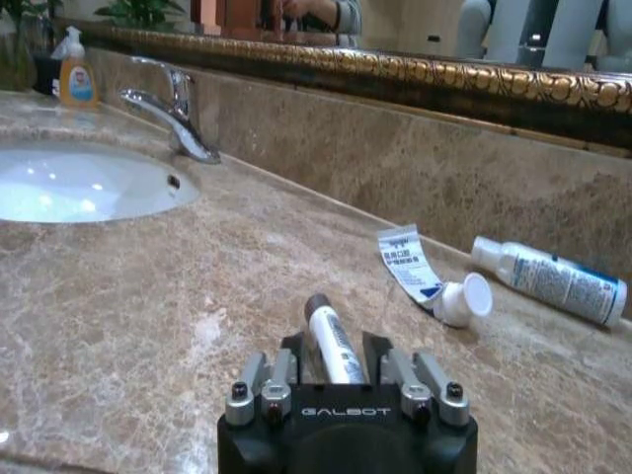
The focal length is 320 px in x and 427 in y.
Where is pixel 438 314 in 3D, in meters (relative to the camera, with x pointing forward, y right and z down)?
(0.283, 0.106, 0.047)

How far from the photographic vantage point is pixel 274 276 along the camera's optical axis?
12.04 inches

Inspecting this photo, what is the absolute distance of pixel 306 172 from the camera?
0.573 metres

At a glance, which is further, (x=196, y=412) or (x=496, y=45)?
(x=496, y=45)

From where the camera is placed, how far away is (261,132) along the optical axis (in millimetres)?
629

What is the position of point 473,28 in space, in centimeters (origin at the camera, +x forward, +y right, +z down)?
(113.9, 55.2, -57.6)

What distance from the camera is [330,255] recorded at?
0.364 m

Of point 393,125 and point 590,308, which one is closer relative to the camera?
point 590,308

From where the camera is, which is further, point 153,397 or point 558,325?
point 558,325

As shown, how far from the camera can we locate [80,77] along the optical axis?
928 mm

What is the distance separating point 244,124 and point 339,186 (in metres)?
0.247

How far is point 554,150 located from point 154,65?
88.0 cm

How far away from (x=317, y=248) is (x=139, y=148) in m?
0.521

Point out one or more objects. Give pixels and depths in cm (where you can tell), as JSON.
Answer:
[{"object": "white stick", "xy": [331, 342], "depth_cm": 20.6}, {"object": "white basin", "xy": [70, 183]}, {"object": "flattened white tube", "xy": [415, 268], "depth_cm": 35.3}, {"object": "small white bottle", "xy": [548, 279], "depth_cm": 33.5}]

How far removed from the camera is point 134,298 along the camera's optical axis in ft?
0.816

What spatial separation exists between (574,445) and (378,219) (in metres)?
0.327

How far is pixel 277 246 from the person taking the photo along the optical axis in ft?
1.193

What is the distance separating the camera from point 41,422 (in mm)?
158
